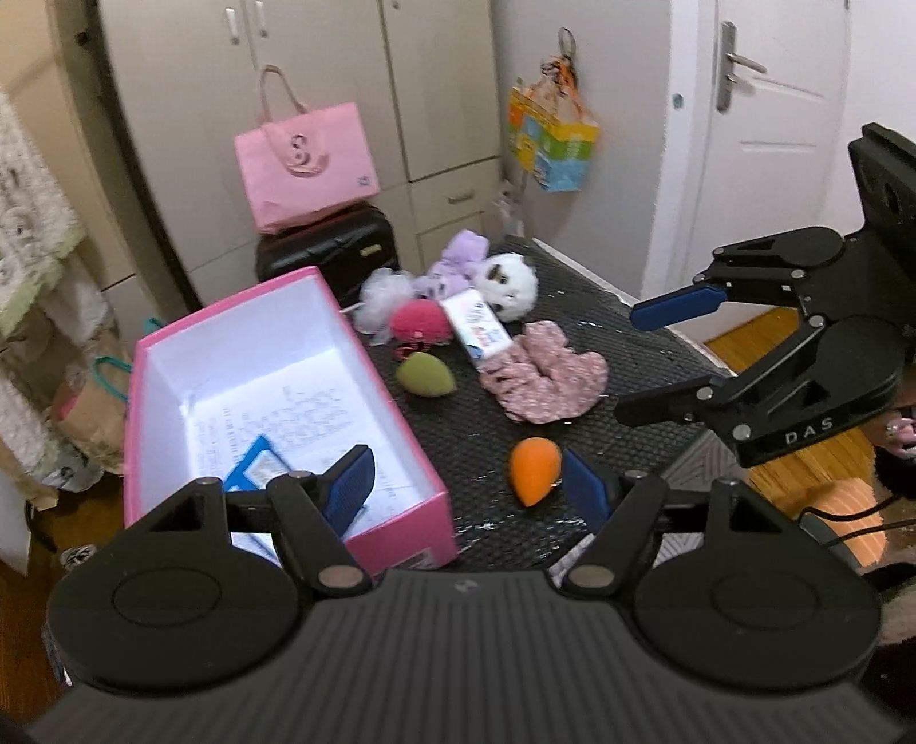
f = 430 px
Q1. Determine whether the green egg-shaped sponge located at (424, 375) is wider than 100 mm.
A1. no

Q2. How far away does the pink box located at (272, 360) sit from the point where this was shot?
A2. about 43.3 cm

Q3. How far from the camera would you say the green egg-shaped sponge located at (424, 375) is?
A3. about 39.4 cm

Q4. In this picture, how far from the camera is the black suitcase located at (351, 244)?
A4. about 97.8 cm

